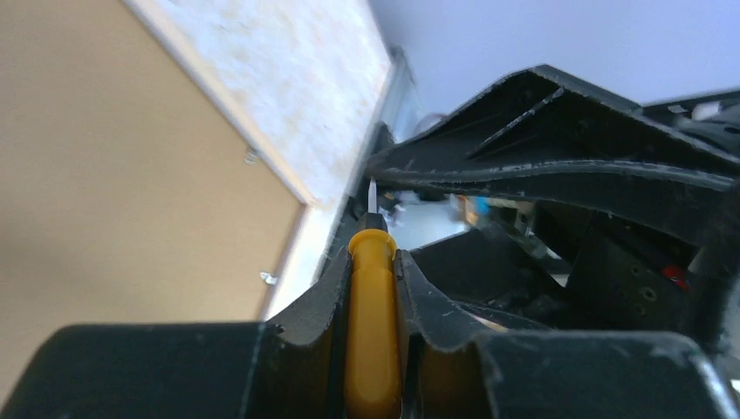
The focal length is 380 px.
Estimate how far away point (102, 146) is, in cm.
24.2
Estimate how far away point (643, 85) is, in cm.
70.9
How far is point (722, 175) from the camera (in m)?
0.103
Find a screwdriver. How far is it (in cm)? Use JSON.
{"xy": [371, 362], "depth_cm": 8.9}
